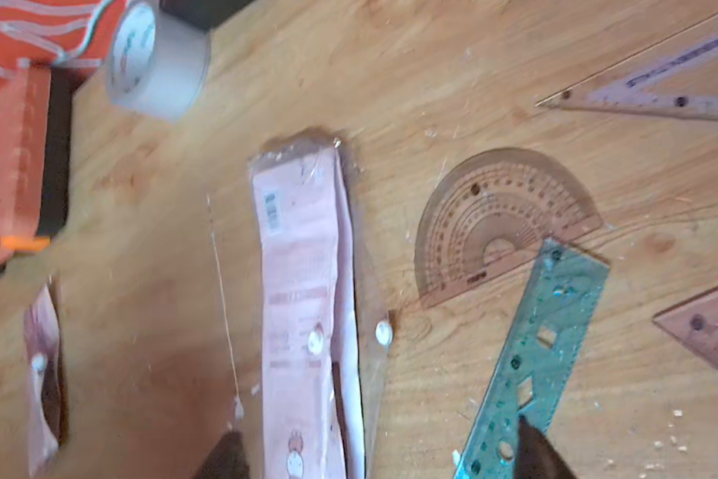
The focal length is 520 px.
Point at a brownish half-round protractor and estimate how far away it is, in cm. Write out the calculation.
Position in the image: (509, 198)
Edges: (415, 248), (572, 176)
Size in pixels = √((572 − 415)² + (248 − 176)²) = 173 px
Real size ≈ 8.9 cm
Depth = focal length × real size ÷ size in pixels = 520 × 8.9 ÷ 173 = 26.8 cm
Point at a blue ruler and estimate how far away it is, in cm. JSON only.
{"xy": [565, 285], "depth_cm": 23.1}
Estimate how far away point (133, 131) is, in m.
0.516
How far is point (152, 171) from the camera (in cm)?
48.0
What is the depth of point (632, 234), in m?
0.218
